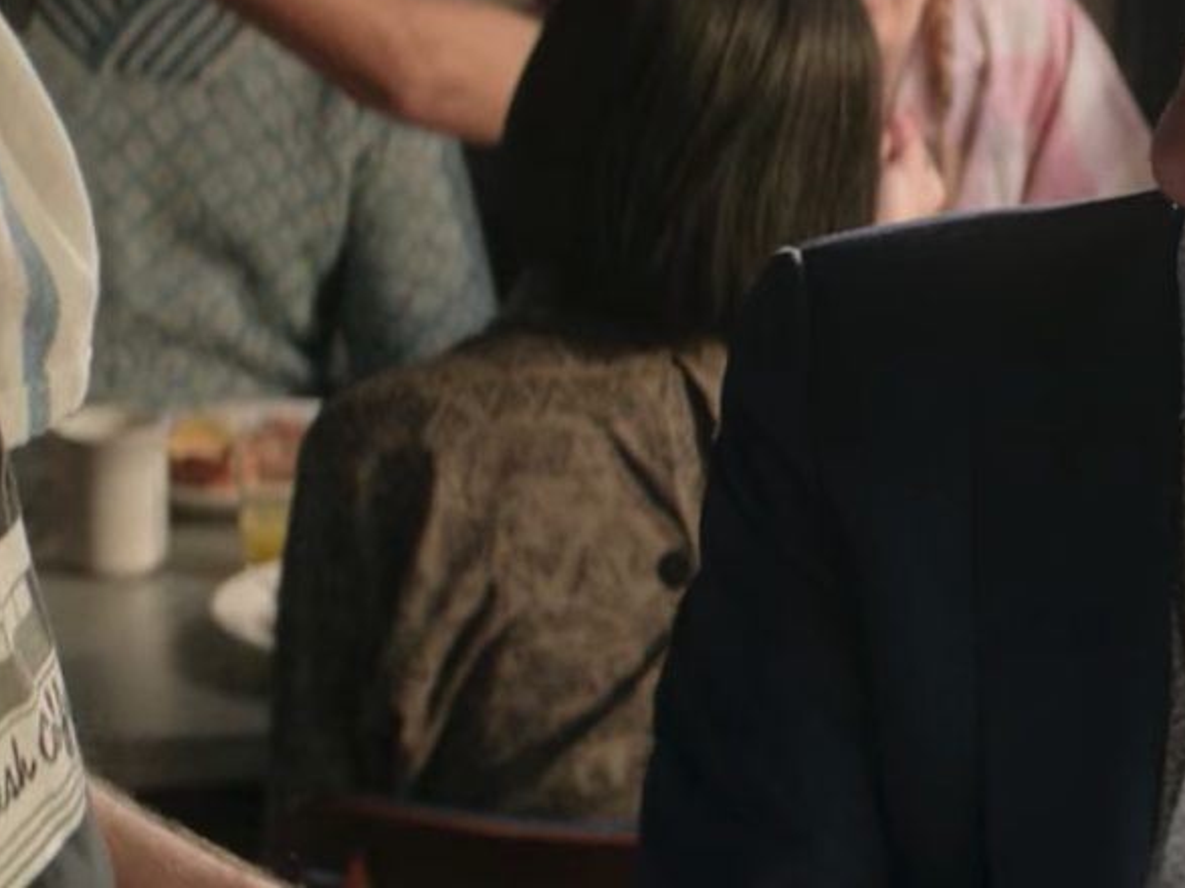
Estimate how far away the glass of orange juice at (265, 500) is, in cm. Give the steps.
Endpoints: (275, 417), (247, 565)
Physical span ≈ 13.4 cm
Span in pixels = √((275 − 247)² + (565 − 417)²) = 151 px
Focal length ≈ 3130 px
Distance from the camera = focal length × physical span ÷ span in pixels = 3130 × 13.4 ÷ 151 = 277.8 cm
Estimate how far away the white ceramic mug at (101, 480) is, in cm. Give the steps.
Endpoints: (101, 405), (101, 576)
Physical span ≈ 14.5 cm
Span in pixels = 576 − 405 = 171 px
Distance from the camera = focal length × physical span ÷ span in pixels = 3130 × 14.5 ÷ 171 = 265.4 cm
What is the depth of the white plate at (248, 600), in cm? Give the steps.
Endpoints: (262, 562), (262, 653)
Physical span ≈ 7.3 cm
Span in pixels = 653 − 562 = 91 px
Distance from the camera = focal length × physical span ÷ span in pixels = 3130 × 7.3 ÷ 91 = 251.1 cm
